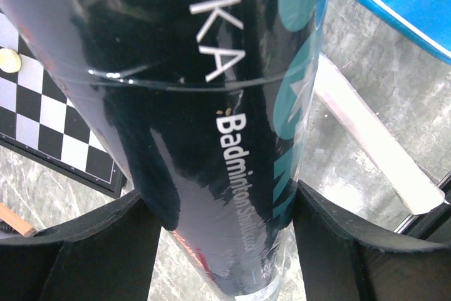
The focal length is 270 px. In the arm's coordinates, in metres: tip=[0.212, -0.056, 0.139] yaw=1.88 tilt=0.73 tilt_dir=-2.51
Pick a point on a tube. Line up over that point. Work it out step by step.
Tube: at (208, 125)
Going straight down, the gripper lands at: (230, 183)
Error right in the image ≈ 0.019 m, after correcting for the viewing angle (in raw pixels, the point is left of the landing spot)
Error up in the image ≈ 0.040 m
Image right, in the arm's axes = (cos(yaw), sin(yaw)) = (cos(1.88), sin(1.88)) = (-0.304, 0.953)
Image up, in the arm's axes = (-sin(yaw), cos(yaw)) = (-0.953, -0.304)
Move = error right * image right + error up * image up = 0.019 * (-0.304, 0.953) + 0.040 * (-0.953, -0.304) = (-0.044, 0.006) m
New position = tip + move = (0.212, -0.056) + (-0.044, 0.006) = (0.168, -0.050) m
Length of the move = sqrt((-0.044)^2 + 0.006^2) = 0.044 m
Already lined up (within 0.02 m)? 0.044 >= 0.02, so no
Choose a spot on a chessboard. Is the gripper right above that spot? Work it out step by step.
Chessboard: at (39, 106)
Going straight down, the gripper lands at: (230, 183)
Error right in the image ≈ -0.270 m
Error up in the image ≈ 0.034 m
Image right, in the arm's axes = (cos(yaw), sin(yaw)) = (cos(1.88), sin(1.88)) = (-0.304, 0.953)
Image up, in the arm's axes = (-sin(yaw), cos(yaw)) = (-0.953, -0.304)
Move = error right * image right + error up * image up = -0.270 * (-0.304, 0.953) + 0.034 * (-0.953, -0.304) = (0.050, -0.268) m
New position = tip + move = (0.212, -0.056) + (0.050, -0.268) = (0.262, -0.324) m
Length of the move = sqrt(0.050^2 + (-0.268)^2) = 0.273 m
Lined up (within 0.02 m)? 0.273 >= 0.02, so no
